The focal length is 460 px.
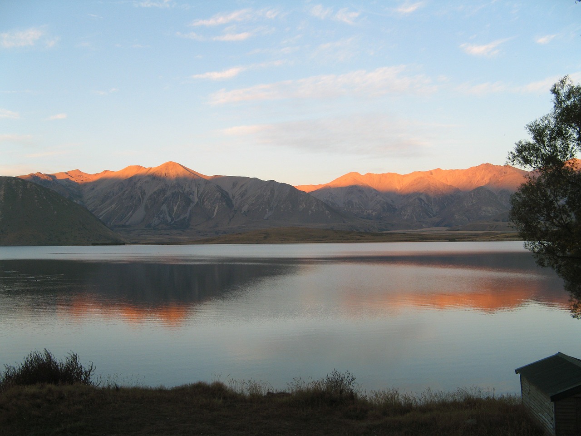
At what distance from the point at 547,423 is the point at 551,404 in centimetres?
74

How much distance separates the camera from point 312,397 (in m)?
18.9

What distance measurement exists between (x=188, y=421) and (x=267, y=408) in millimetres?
3245

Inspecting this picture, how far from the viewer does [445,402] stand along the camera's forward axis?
1953 centimetres

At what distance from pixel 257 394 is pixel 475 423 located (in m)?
8.93

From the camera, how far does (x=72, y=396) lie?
60.6 ft

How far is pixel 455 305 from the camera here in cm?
5009

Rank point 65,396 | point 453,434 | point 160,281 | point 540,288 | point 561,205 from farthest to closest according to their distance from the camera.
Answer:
point 160,281 → point 540,288 → point 561,205 → point 65,396 → point 453,434

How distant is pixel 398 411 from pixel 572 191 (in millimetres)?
15047

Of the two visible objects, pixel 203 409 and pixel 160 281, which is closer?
pixel 203 409

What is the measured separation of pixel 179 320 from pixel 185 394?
23.3m

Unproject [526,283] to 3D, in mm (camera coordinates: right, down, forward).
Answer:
(35750, 9856, 69500)

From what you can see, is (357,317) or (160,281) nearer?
(357,317)

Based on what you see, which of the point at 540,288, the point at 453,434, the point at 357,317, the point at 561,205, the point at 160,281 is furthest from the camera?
the point at 160,281

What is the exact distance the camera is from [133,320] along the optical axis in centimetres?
4259

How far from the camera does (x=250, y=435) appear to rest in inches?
604

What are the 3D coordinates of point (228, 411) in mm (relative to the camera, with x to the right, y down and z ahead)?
(-2389, 7521, 17844)

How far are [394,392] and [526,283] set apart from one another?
2212 inches

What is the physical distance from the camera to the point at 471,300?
2090 inches

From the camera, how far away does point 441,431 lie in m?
15.9

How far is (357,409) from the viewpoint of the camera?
18203 millimetres

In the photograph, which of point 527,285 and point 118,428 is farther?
point 527,285

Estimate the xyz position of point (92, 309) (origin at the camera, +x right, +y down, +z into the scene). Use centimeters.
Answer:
(-2124, 978, 4934)
